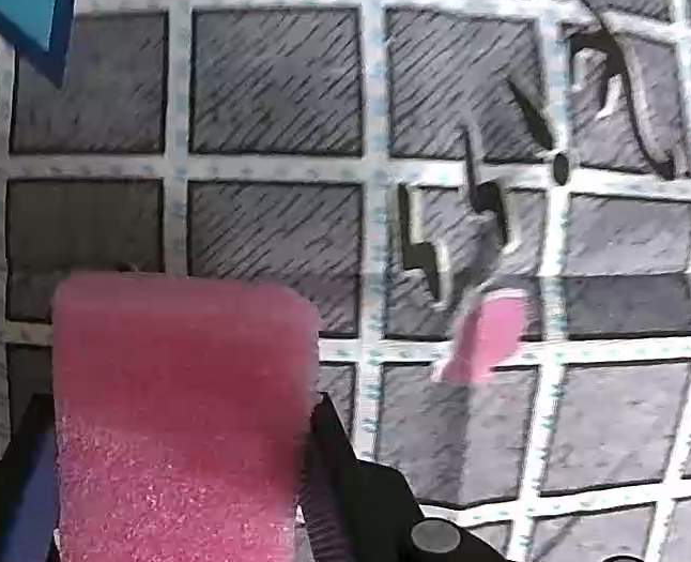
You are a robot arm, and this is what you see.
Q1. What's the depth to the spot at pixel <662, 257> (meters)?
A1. About 0.145 meters

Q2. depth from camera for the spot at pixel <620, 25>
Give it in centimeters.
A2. About 14.1 centimeters

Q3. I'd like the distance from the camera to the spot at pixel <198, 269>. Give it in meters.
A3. About 0.138 meters

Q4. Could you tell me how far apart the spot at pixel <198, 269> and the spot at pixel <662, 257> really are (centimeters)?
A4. About 10.8 centimeters

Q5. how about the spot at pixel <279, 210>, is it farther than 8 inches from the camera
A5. No

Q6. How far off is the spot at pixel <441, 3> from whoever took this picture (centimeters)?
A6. About 13.7 centimeters

